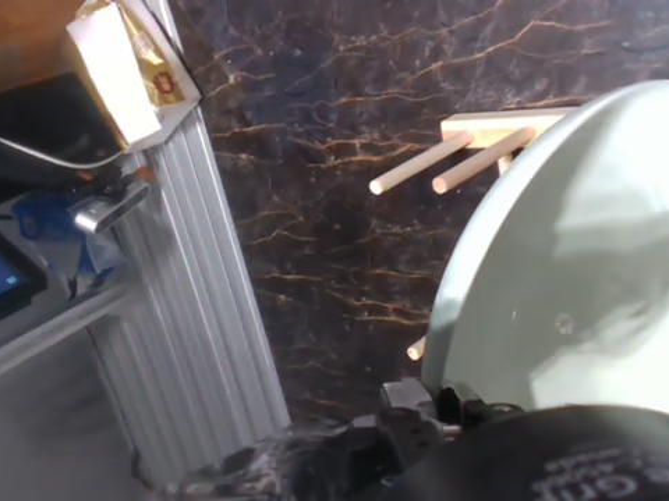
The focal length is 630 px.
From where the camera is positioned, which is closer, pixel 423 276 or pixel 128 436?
pixel 423 276

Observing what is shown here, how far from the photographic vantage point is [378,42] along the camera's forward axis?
44.7 centimetres

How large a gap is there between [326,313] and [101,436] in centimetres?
80.7

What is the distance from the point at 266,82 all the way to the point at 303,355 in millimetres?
278

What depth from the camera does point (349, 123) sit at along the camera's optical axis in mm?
491

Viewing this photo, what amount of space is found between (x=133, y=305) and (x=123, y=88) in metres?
0.356

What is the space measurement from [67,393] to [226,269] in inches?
26.66

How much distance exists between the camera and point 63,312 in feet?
2.489

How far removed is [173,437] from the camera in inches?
35.91

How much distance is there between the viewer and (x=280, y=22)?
49.0 cm

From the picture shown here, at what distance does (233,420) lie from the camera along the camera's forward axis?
0.789m

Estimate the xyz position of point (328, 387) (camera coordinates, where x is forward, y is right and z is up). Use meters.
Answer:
(0.645, -0.006, -0.141)

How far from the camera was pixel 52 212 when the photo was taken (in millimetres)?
763

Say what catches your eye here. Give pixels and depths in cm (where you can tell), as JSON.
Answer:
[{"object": "dish", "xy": [602, 251]}, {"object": "small carton", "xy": [126, 68], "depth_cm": 54.2}]

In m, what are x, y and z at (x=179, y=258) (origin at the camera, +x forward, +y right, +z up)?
(0.710, -0.176, -0.009)

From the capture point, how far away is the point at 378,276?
539 millimetres

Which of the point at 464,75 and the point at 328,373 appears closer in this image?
the point at 464,75

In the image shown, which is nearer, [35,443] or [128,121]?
[128,121]
